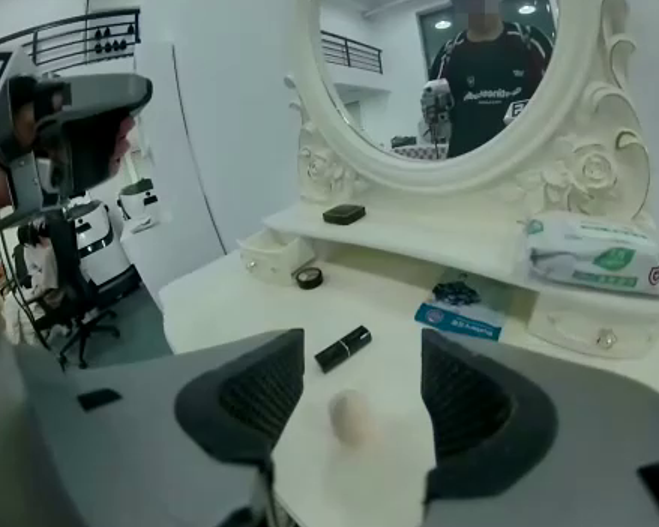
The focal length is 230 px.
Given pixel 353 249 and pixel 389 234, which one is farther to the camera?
pixel 353 249

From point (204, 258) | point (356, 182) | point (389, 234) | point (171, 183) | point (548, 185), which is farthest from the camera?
point (204, 258)

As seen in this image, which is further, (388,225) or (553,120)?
(388,225)

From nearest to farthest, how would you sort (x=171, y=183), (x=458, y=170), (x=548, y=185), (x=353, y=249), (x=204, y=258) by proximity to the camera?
(x=548, y=185) < (x=458, y=170) < (x=353, y=249) < (x=171, y=183) < (x=204, y=258)

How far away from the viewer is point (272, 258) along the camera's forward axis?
1.408ft

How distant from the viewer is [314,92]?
1.269ft

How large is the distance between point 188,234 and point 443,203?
5.145 ft

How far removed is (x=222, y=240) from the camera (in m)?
1.51

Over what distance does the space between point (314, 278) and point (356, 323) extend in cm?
12.9

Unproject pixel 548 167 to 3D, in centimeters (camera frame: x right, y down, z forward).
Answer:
(27.9, -11.3, 19.3)

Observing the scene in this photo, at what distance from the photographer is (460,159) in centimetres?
27.7

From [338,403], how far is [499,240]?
0.28m

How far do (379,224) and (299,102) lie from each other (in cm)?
33.0

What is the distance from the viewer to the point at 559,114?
5.86 inches

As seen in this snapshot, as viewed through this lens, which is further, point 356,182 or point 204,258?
point 204,258

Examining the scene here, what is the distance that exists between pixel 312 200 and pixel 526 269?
484mm

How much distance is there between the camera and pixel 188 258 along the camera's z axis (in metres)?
1.45

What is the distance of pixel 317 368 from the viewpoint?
27.9 cm

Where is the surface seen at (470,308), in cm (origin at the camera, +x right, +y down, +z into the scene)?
(19.6, 7.0, 28.6)

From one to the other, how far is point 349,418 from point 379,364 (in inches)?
2.87

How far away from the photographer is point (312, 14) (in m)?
0.31

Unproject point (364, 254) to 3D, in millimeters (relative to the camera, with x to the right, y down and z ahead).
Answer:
(75, -19, 491)

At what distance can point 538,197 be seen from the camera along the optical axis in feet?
0.73
